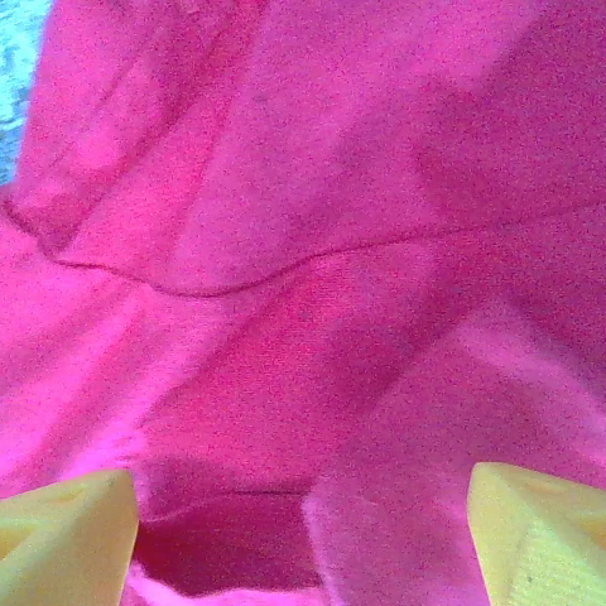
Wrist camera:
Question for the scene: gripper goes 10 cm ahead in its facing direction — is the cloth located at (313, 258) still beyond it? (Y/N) N
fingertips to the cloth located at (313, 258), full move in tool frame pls 0.4 cm right, 2.5 cm up, 5.9 cm forward
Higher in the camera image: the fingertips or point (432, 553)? the fingertips
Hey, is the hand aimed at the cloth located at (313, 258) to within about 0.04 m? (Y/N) Y
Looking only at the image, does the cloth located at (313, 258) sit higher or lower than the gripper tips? higher
